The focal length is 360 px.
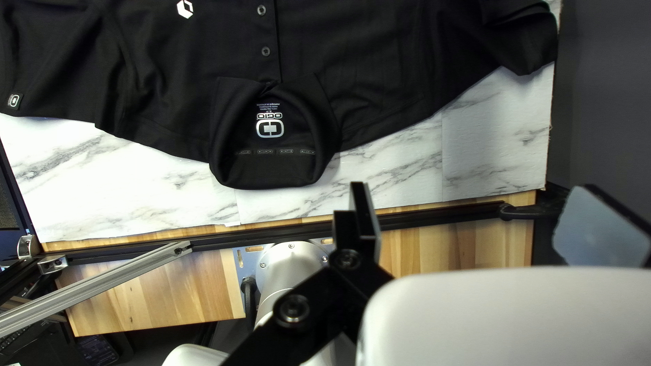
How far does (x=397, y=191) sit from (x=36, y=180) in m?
0.520

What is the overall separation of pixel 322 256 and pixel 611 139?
42.3 centimetres

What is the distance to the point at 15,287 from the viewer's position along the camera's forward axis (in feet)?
1.593

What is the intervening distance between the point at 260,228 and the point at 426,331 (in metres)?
0.494

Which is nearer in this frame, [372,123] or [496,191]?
[372,123]

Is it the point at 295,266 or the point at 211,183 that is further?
the point at 211,183

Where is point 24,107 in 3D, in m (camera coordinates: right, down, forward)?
(-0.378, -0.100, 0.461)

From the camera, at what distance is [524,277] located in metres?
0.075

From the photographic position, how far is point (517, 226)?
560 millimetres

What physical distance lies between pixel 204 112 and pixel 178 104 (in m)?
0.035

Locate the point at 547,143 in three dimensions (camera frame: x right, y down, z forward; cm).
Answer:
(32.9, -5.8, 51.5)

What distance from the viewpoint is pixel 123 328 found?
59.6 cm

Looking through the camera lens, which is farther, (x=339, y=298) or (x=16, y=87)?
(x=16, y=87)

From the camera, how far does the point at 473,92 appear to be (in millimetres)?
492

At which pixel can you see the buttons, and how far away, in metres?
[265, 50], 0.466 metres

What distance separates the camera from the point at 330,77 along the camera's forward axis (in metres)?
0.474

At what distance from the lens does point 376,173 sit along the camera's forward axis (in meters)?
0.524

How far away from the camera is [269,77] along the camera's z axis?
1.544 ft
